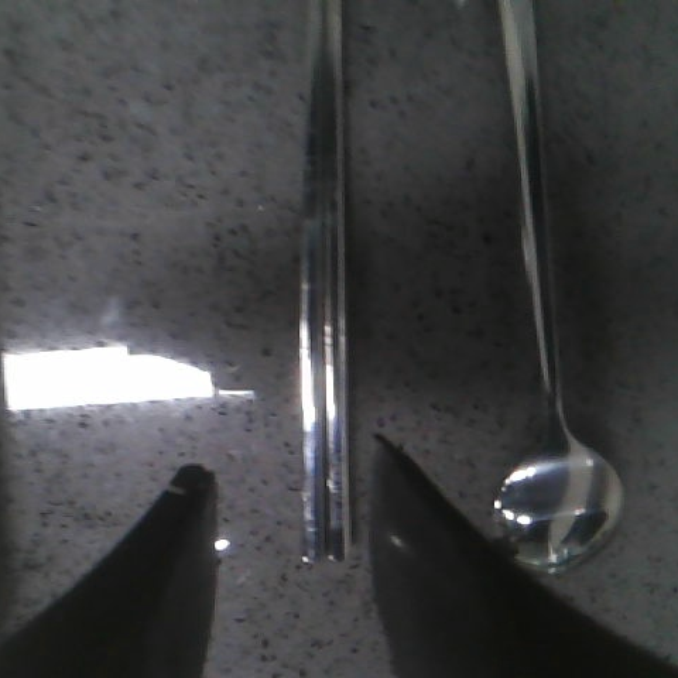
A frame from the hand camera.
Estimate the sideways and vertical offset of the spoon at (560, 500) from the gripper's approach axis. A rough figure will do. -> Move 75mm right and 46mm down.
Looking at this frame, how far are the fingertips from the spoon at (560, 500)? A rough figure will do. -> My estimate: 113mm.
